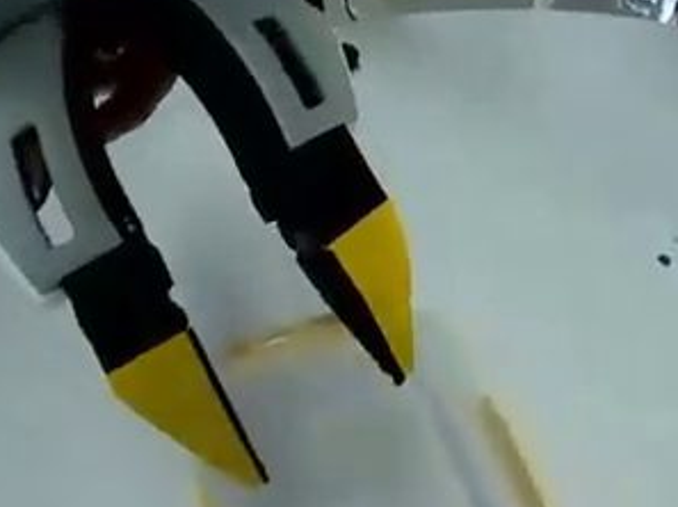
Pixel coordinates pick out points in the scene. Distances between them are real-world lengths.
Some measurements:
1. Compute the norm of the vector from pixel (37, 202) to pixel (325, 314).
About 20.2 centimetres.
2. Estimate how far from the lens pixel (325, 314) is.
Depth: 28.1 centimetres.
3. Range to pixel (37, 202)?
It's about 9.5 centimetres away.
